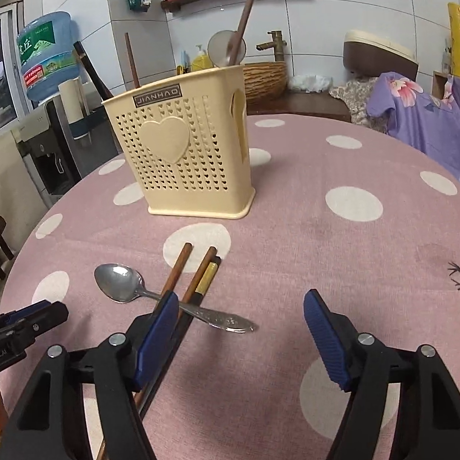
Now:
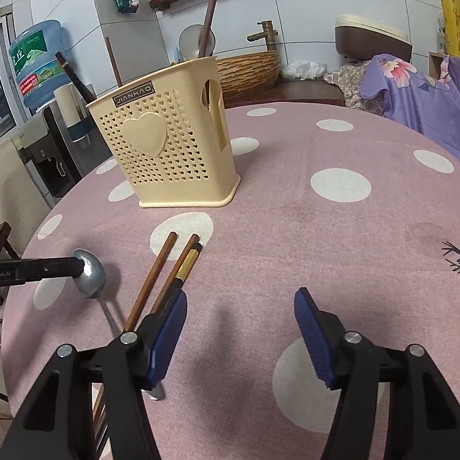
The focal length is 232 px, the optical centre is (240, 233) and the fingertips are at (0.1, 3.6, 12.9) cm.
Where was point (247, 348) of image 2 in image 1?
[273, 365]
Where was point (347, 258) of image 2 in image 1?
[365, 276]
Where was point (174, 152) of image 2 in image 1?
[194, 160]
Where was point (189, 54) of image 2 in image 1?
[219, 60]
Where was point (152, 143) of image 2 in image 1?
[171, 149]
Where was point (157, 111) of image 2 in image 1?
[181, 116]
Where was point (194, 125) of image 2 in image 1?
[220, 135]
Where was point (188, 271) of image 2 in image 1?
[208, 285]
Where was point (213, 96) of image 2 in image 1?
[237, 105]
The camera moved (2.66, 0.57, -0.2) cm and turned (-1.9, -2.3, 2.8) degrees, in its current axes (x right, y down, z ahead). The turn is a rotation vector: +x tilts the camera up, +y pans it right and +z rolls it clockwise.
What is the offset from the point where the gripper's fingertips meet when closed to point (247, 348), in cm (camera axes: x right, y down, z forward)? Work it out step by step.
Same point in image 1: (273, 365)
Lens distortion: too large to triangulate
Depth by eye: about 13.8 cm
Right of the camera: about 0.4 cm
Down from the camera: about 7.5 cm
Offset = (right, down, depth) - fingertips = (0.4, 7.5, 13.8) - (0.1, 3.6, 12.9) = (0.3, 3.9, 0.9) cm
Between the fingers? no
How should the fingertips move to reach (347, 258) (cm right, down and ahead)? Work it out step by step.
Same point in image 1: (365, 276)
Lens distortion: too large to triangulate
Depth by eye: about 17.1 cm
Right of the camera: about 8.6 cm
Down from the camera: about 2.0 cm
Offset = (right, down, depth) - fingertips = (8.6, 2.0, 17.1) - (0.1, 3.6, 12.9) = (8.5, -1.6, 4.2) cm
Between the fingers? no
